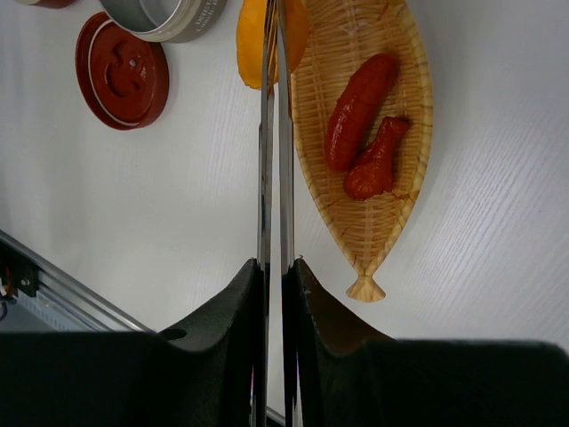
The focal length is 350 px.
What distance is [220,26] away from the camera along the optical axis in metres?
0.316

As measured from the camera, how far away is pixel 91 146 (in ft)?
1.436

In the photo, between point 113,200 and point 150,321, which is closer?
point 113,200

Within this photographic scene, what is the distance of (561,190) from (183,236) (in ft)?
1.203

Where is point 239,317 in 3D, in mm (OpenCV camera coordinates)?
(-11, 25, 85)

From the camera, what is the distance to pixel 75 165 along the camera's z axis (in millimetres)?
462

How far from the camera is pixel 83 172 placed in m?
0.460

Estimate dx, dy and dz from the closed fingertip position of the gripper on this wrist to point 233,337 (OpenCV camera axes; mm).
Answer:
(-6, 4, -80)

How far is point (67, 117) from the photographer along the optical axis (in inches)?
17.31

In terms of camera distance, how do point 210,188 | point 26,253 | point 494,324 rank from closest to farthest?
point 494,324
point 210,188
point 26,253

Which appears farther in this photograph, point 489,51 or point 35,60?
point 35,60

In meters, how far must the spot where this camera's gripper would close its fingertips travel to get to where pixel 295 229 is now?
0.203

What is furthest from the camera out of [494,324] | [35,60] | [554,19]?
[35,60]

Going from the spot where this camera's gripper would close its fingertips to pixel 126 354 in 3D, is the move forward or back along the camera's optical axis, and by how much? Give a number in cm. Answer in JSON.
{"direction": "back", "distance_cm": 11.6}

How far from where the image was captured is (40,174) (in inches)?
19.71

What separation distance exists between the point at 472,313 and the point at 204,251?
0.286m

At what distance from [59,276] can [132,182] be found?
0.883 feet

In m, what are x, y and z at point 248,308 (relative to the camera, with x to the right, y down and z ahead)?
(-0.010, 0.024, 0.092)

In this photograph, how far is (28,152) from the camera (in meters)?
0.497

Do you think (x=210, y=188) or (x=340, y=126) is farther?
(x=210, y=188)

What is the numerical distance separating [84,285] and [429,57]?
1.840 ft

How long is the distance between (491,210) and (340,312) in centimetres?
23.7

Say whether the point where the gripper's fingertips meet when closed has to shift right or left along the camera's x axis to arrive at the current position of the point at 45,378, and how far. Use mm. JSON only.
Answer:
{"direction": "left", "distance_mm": 18}

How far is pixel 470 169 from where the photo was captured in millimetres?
269

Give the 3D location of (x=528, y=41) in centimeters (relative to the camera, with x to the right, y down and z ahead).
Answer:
(16.3, -11.7, 23.0)

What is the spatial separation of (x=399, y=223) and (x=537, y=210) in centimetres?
10.3

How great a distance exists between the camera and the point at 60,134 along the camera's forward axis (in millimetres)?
454
